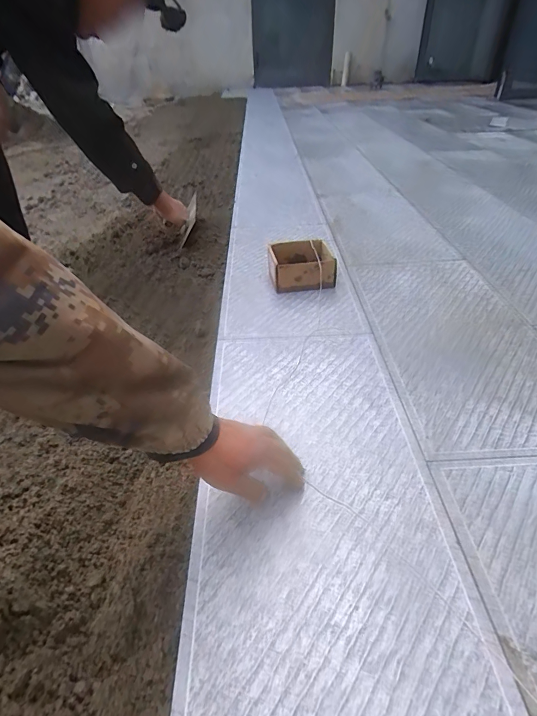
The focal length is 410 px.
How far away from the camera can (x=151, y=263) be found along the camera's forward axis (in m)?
1.09

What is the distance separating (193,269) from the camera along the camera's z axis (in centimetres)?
105.3

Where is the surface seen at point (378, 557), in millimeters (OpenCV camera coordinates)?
(121, 218, 443)

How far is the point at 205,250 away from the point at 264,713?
3.424ft

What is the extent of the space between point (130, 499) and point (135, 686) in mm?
220

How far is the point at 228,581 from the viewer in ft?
1.40

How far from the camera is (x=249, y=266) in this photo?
3.402 ft

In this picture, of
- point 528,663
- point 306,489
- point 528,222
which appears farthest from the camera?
point 528,222

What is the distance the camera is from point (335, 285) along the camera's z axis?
932 mm

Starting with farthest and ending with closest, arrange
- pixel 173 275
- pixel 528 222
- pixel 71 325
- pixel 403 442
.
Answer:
pixel 528 222 → pixel 173 275 → pixel 403 442 → pixel 71 325

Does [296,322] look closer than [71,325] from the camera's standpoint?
No

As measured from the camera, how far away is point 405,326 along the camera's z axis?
2.619 feet

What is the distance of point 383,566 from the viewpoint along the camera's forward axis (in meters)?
0.43

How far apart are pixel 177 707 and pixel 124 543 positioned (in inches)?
7.38

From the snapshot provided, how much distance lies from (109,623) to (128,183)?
0.86 m

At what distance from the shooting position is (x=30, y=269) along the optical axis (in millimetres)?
264

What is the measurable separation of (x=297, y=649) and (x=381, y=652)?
0.08m

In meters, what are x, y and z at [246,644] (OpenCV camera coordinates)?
(-0.020, 0.269, 0.381)

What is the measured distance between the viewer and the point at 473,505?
48.5cm

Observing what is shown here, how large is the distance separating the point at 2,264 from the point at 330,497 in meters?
0.42

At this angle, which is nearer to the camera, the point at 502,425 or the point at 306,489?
the point at 306,489

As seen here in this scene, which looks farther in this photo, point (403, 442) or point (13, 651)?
point (403, 442)

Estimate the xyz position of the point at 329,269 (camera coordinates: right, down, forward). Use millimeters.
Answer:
(135, -196, 897)
